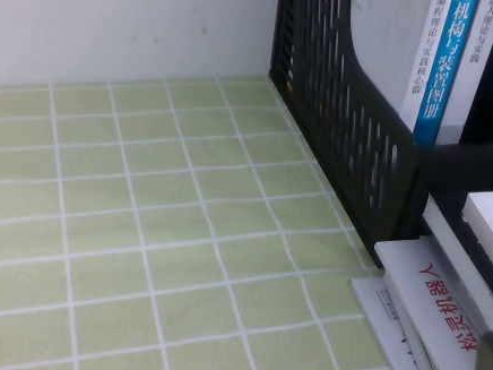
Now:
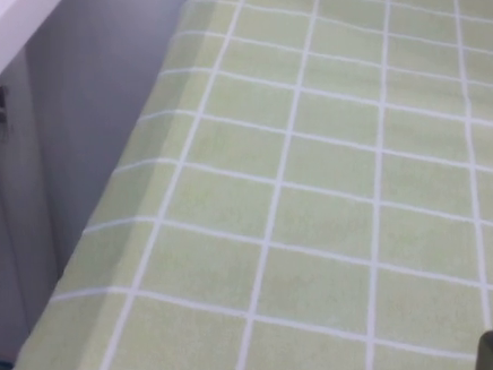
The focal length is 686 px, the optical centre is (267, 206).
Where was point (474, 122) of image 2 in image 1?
[148, 249]
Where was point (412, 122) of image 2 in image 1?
[95, 266]
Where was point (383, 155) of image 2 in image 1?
[75, 308]
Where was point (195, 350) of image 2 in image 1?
out of view
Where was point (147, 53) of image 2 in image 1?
out of view
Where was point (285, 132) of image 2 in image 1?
out of view
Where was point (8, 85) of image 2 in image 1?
out of view
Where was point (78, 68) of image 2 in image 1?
out of view
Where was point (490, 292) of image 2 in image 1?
out of view
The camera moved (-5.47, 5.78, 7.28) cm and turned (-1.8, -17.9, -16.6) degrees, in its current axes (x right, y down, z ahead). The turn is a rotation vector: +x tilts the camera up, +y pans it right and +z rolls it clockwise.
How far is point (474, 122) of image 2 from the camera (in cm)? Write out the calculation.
Match in image 1: (148, 249)
Lens distortion: small
With the camera's turn undone = (148, 249) rotated by (1.8, 17.9, 16.6) degrees = (357, 223)
Parallax in x = 357 - 474 = -117 px
Pixels from centre = 357 - 267 = 90 px
Depth = (focal length * move right - pixels from centre * move ahead) / parallax = (686 * (-5.47) - 90 * 7.28) / (-117) = (-3752.42 - 655.2) / (-117) = -4407.62 / (-117) = 37.7 cm
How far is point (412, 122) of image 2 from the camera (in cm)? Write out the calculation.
Match in image 1: (95, 266)
Lens distortion: small
With the camera's turn undone = (95, 266) rotated by (1.8, 17.9, 16.6) degrees = (304, 223)
Parallax in x = 304 - 412 = -108 px
Pixels from centre = 304 - 267 = 37 px
Depth = (focal length * move right - pixels from centre * move ahead) / parallax = (686 * (-5.47) - 37 * 7.28) / (-108) = (-3752.42 - 269.36) / (-108) = -4021.78 / (-108) = 37.2 cm
